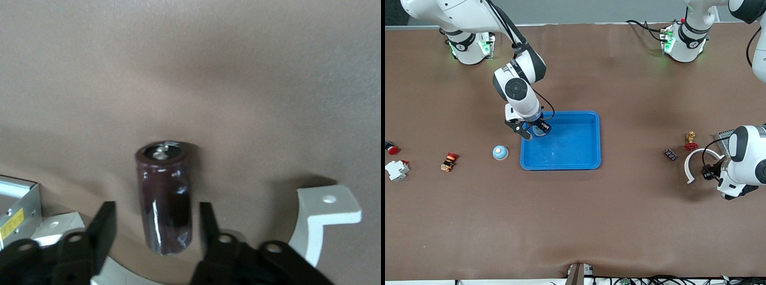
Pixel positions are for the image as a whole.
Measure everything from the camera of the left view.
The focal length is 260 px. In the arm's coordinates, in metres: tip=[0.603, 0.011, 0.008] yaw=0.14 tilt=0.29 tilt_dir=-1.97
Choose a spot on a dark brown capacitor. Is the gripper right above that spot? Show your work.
Dark brown capacitor: at (164, 194)
Going straight down, the gripper lands at: (156, 224)
Error right in the image ≈ 0.010 m
Error up in the image ≈ 0.034 m
Image right, in the arm's axes = (cos(yaw), sin(yaw)) = (cos(0.14), sin(0.14)) = (0.990, 0.140)
Image up, in the arm's axes = (-sin(yaw), cos(yaw)) = (-0.140, 0.990)
Move = error right × image right + error up × image up = 0.010 × (0.990, 0.140) + 0.034 × (-0.140, 0.990) = (0.005, 0.035) m
Goal = tip + move = (0.603, 0.011) + (0.005, 0.035) = (0.608, 0.046) m
Length of the move = √(0.005² + 0.035²) = 0.035 m
Lined up (within 0.02 m)? 0.035 ≥ 0.02, so no
